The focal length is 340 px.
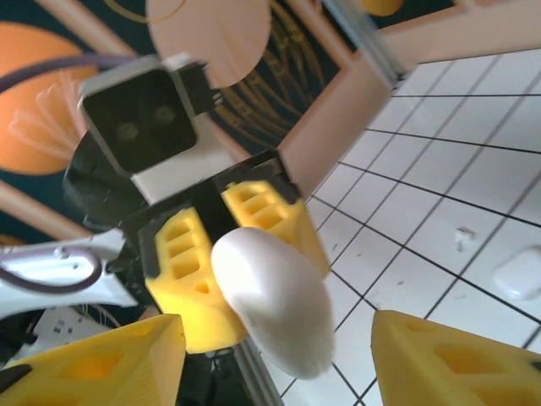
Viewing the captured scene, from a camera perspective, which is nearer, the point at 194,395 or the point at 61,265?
the point at 61,265

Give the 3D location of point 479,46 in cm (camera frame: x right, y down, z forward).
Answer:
(39.6, -30.3, 62.5)

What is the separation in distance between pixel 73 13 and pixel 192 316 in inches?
27.78

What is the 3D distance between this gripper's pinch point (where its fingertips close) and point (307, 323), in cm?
0.8

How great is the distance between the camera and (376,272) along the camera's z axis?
1.701 feet

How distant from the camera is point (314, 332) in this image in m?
0.094

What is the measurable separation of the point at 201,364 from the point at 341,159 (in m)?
0.522

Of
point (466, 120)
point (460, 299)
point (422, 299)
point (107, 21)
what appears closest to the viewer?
point (460, 299)

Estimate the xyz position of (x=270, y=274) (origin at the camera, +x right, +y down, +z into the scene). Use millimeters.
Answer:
(0, 19, 91)

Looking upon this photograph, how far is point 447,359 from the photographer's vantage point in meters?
0.070

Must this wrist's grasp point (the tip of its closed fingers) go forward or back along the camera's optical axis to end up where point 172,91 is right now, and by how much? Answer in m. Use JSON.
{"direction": "forward", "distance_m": 0.053}

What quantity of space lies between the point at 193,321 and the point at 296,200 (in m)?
0.060

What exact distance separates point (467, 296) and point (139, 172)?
406 millimetres

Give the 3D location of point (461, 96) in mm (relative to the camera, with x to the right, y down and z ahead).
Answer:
(353, -203, 613)

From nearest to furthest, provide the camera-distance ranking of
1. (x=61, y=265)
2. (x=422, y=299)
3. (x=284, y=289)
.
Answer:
(x=284, y=289) → (x=61, y=265) → (x=422, y=299)

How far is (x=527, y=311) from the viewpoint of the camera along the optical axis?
34.9 cm

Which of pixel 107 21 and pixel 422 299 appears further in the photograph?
pixel 107 21

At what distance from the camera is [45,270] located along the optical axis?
0.325 metres

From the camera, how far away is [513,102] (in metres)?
0.519

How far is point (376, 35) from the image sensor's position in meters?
0.790

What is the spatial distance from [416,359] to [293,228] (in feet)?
0.212

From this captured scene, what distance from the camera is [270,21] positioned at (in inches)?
28.52

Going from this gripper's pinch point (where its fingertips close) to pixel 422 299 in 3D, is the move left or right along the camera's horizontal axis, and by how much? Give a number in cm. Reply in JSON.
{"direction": "right", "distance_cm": 19.9}

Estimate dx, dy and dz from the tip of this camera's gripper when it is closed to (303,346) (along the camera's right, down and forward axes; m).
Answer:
(0.007, 0.005, 0.002)

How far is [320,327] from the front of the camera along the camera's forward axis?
9.5 cm

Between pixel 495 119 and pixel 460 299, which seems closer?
pixel 460 299

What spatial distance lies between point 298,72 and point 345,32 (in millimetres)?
151
